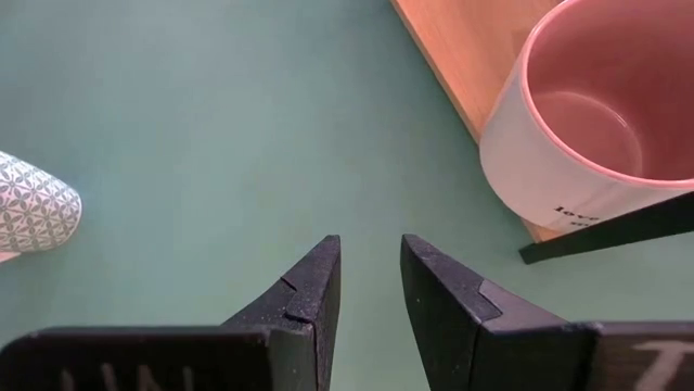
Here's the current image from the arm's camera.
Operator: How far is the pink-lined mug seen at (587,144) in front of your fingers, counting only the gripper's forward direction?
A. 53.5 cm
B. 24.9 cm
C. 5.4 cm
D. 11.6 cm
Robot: D
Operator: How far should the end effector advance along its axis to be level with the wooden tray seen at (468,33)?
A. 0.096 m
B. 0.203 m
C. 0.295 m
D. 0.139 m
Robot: B
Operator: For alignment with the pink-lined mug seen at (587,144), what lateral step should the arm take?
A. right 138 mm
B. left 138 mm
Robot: A
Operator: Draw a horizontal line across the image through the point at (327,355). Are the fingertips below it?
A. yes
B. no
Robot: B
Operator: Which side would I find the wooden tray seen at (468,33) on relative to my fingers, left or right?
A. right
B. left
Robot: A
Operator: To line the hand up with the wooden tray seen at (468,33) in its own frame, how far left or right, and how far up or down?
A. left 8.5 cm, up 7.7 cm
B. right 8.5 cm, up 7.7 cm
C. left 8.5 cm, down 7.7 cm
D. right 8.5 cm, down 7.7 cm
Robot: B
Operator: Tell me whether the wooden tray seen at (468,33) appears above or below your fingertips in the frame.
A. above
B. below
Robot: A
